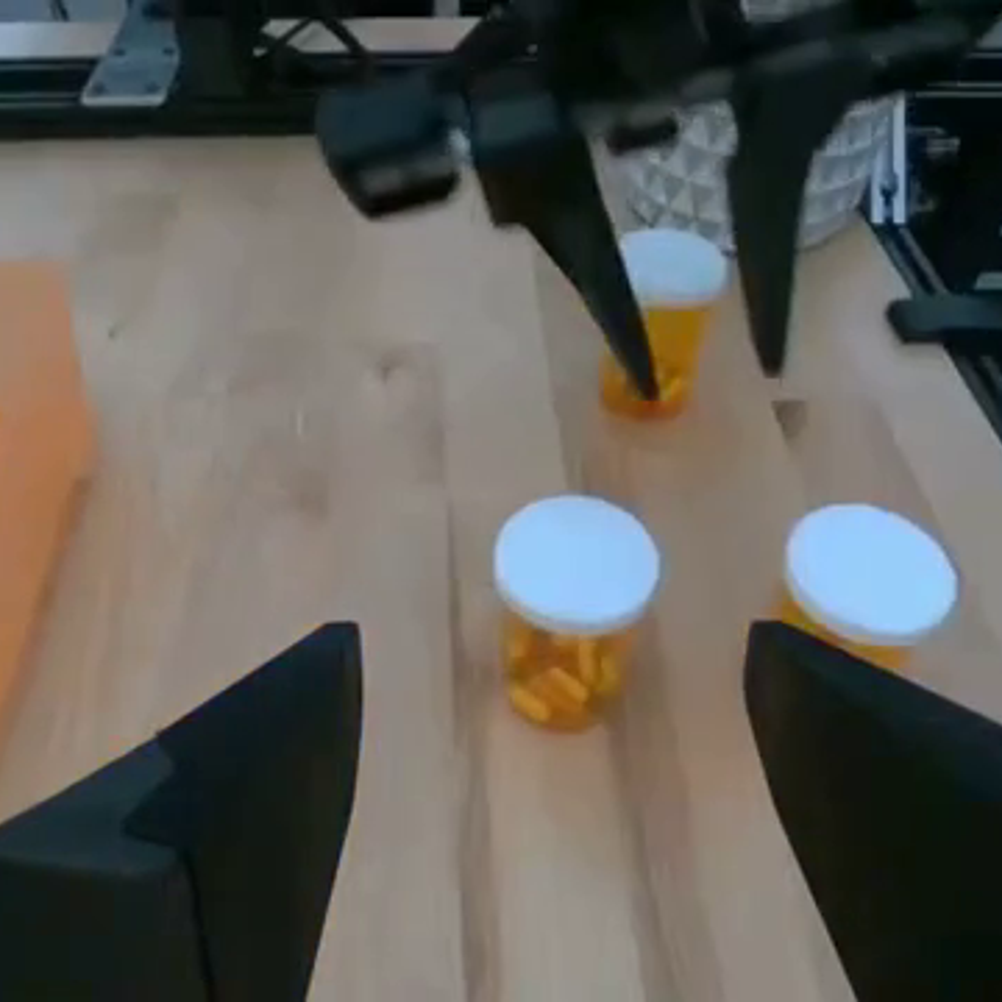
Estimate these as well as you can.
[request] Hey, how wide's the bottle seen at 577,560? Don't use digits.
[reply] thirty-seven millimetres
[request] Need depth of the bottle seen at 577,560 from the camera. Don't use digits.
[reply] two hundred forty-five millimetres
